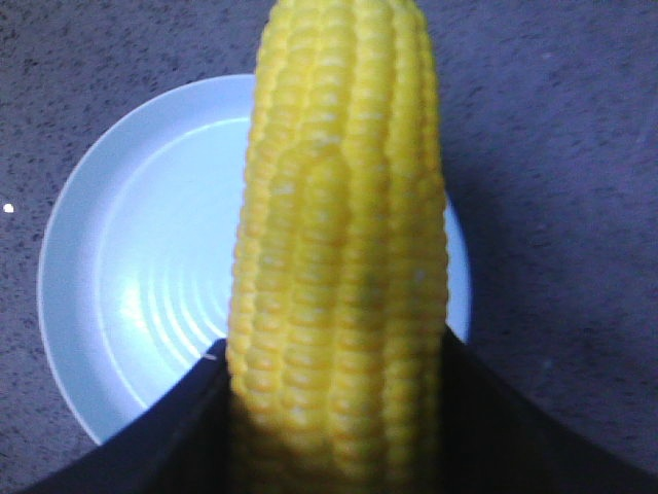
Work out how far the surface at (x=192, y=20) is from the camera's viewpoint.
Roughly 25.8 cm
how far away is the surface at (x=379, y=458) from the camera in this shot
Roughly 8.3 cm
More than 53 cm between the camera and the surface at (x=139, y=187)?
No
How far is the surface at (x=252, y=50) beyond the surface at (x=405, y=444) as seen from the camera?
Roughly 16.5 cm
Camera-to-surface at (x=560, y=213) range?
Roughly 22.9 cm
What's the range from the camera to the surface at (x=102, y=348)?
Roughly 23.1 cm
